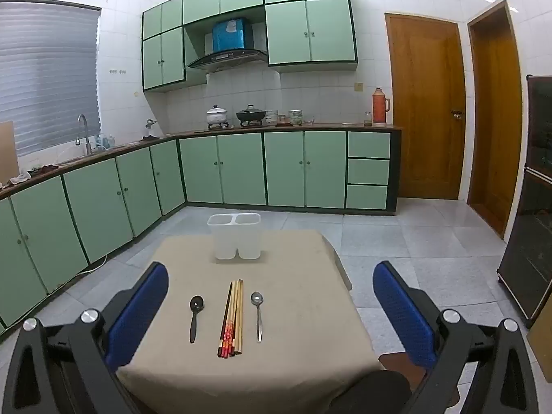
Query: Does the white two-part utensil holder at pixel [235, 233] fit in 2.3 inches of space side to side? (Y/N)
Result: N
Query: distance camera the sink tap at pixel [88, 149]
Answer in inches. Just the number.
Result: 68.8
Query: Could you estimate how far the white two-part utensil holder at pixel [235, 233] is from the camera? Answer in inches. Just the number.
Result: 27.8
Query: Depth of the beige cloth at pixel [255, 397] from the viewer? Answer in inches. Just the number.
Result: 13.2
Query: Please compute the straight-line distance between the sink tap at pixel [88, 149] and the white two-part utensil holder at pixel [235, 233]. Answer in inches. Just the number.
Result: 75.3
